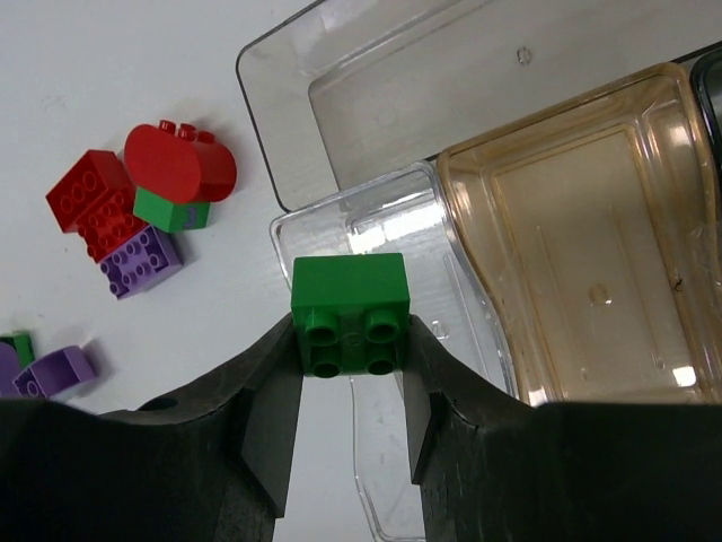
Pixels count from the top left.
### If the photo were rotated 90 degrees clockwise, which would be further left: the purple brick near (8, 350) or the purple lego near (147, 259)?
the purple brick

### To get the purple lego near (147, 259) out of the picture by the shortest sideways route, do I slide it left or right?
left

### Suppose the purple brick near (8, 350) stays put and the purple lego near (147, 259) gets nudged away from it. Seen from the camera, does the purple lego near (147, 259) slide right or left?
right

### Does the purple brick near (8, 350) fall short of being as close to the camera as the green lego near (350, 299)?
yes

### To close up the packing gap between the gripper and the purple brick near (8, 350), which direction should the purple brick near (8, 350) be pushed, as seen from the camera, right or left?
right

